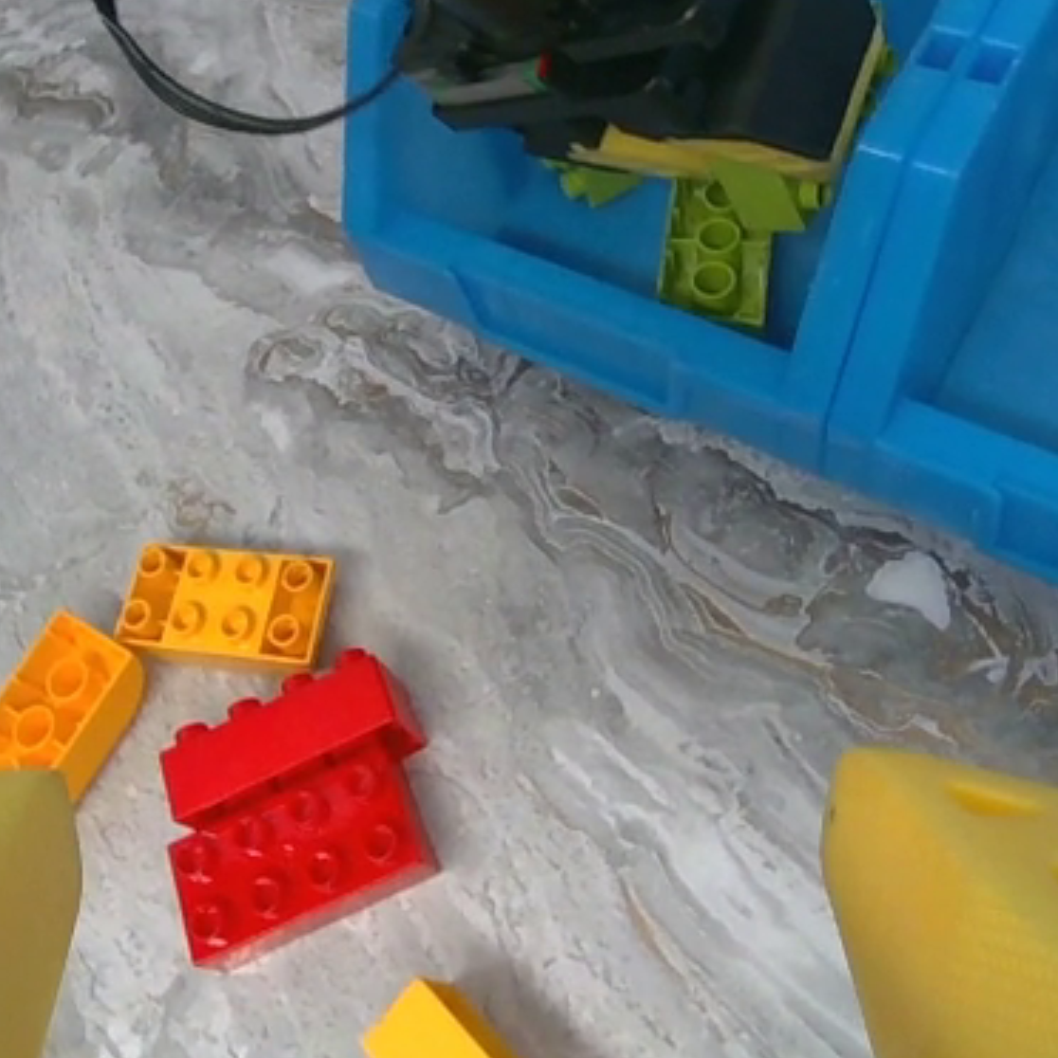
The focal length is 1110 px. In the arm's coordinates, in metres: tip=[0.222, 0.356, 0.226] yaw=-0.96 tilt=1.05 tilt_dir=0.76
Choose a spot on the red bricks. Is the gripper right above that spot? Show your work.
Red bricks: at (291, 803)
Going straight down, the gripper lands at: (685, 1010)
Offset right in the image ≈ -0.091 m
Offset up in the image ≈ 0.049 m
Image right, in the arm's axes = (cos(yaw), sin(yaw)) = (cos(-0.96), sin(-0.96)) = (0.574, -0.819)
Image up, in the arm's axes = (-sin(yaw), cos(yaw)) = (0.819, 0.574)
Move = offset right × image right + offset up × image up = -0.091 × (0.574, -0.819) + 0.049 × (0.819, 0.574) = (-0.012, 0.103) m
Target = tip + move = (0.222, 0.356) + (-0.012, 0.103) = (0.210, 0.459) m
Length of the move = √((-0.012)² + 0.103²) = 0.104 m
Lined up (within 0.02 m)? 0.104 ≥ 0.02, so no
